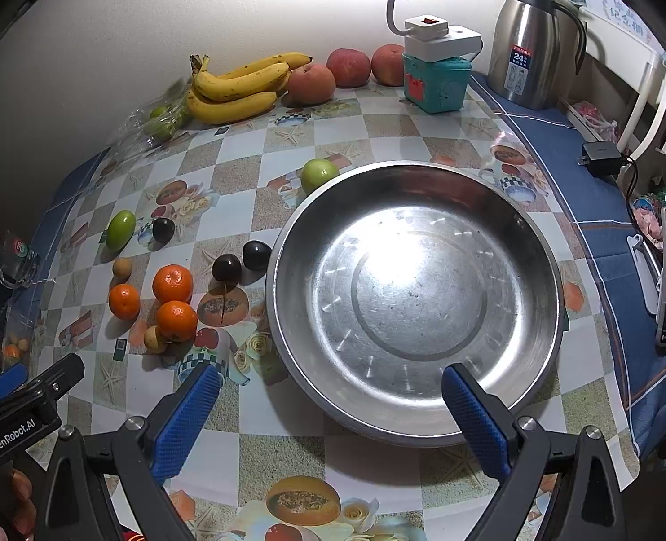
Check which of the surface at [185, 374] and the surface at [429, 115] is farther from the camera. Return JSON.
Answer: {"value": "surface at [429, 115]"}
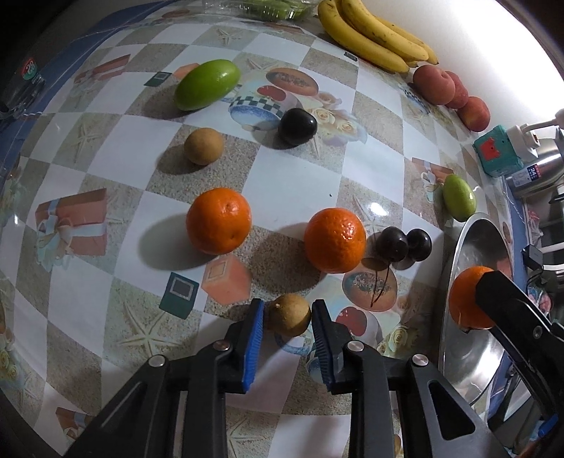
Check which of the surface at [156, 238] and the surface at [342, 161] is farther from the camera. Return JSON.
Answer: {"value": "surface at [342, 161]"}
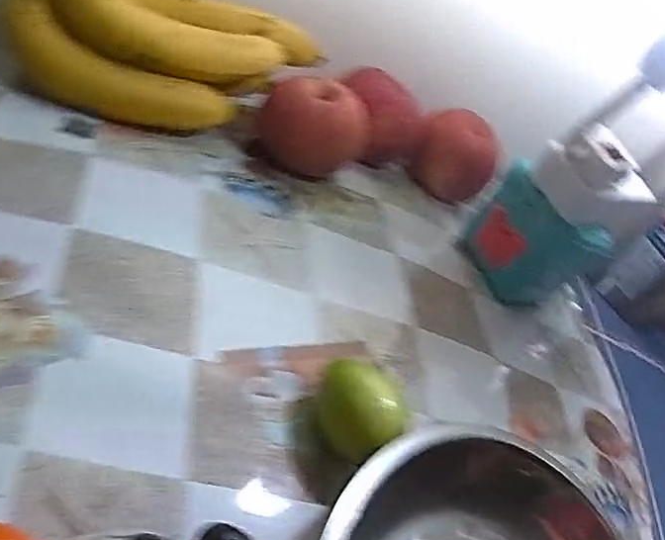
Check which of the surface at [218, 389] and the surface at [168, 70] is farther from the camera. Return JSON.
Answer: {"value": "surface at [168, 70]"}
